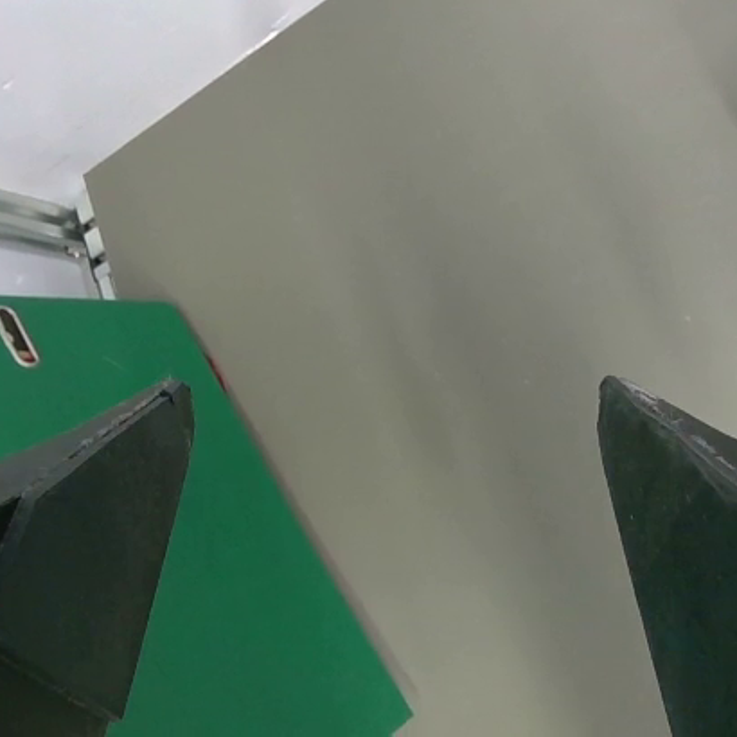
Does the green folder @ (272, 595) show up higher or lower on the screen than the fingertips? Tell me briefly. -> The green folder @ (272, 595) is lower in the photo.
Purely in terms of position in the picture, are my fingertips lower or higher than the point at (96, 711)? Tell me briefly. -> The fingertips are higher in the picture.
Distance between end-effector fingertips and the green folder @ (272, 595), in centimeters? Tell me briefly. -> Distance from the fingertips to the green folder @ (272, 595): 24.4 cm.
